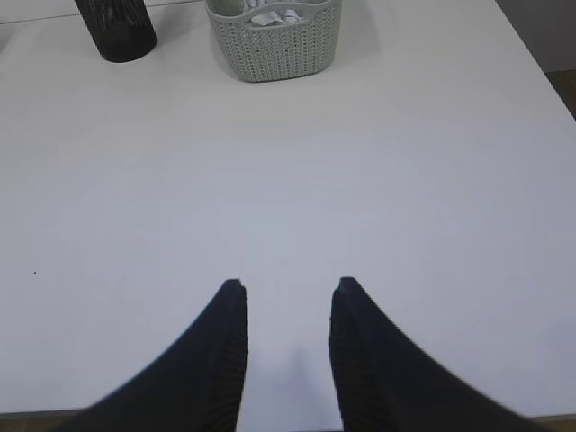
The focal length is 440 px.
Give the depth of the spot at pixel (365, 297) relative to the camera.
10.2 centimetres.
Of the two, the spot at pixel (518, 253) and the spot at pixel (347, 21), which is closest to the camera?
The spot at pixel (518, 253).
Please tell me the depth of the spot at pixel (76, 21) as seen from the camera.
63.8 centimetres.
Depth-wise, the spot at pixel (537, 19) or the spot at pixel (152, 178): which comes first?
The spot at pixel (152, 178).
What distance separates the spot at pixel (354, 254) from the camera?
36.7 centimetres.
Can you measure the spot at pixel (518, 253) to the spot at pixel (76, 21)?
63.7 centimetres.
